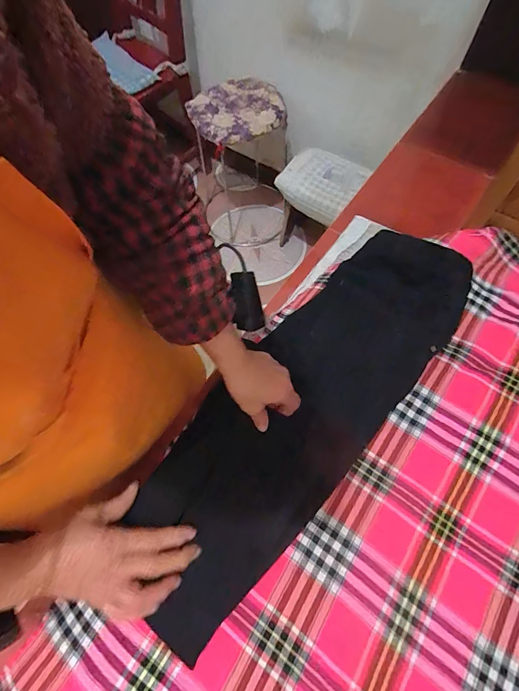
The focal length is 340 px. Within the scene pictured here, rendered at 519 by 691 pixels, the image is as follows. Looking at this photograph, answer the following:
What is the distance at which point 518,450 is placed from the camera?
46.6 centimetres

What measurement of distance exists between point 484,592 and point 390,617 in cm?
11.6

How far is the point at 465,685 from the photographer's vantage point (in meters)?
0.370

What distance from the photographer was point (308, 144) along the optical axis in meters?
1.394

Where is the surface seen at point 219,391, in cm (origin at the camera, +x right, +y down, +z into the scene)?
(-6.4, 7.3, 54.6)

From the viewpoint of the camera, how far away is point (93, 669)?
388mm

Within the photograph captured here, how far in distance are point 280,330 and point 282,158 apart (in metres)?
1.194

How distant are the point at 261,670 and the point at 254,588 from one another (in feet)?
0.252

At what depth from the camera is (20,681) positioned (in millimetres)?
397

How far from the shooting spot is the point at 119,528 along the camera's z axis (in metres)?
0.359

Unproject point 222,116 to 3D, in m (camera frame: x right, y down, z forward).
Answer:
(-0.125, -0.775, 1.160)

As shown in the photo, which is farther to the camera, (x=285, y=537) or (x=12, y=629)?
(x=285, y=537)

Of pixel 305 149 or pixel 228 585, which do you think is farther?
pixel 305 149

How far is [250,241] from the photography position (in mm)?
1637

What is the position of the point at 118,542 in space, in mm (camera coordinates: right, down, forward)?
(-145, 202, 353)

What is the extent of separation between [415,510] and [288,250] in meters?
1.290

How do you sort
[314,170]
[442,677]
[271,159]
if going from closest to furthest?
[442,677]
[314,170]
[271,159]

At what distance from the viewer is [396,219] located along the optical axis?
0.739 metres

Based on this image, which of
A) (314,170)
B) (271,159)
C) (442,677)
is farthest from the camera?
(271,159)

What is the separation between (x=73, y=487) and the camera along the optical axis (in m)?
0.342

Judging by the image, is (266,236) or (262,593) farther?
(266,236)

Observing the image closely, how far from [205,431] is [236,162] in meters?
1.680

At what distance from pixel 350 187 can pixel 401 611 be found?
4.006 feet
